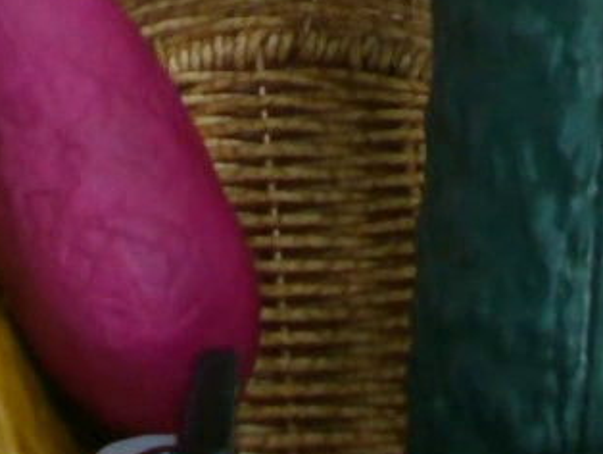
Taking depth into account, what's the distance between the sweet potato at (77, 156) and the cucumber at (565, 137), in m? 0.091 m
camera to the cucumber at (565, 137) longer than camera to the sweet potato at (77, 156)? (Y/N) N
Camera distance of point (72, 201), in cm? 20.5 cm
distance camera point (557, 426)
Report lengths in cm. 15.7 cm
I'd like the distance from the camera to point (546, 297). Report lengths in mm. 156 mm
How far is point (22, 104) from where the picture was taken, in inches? 8.2 in
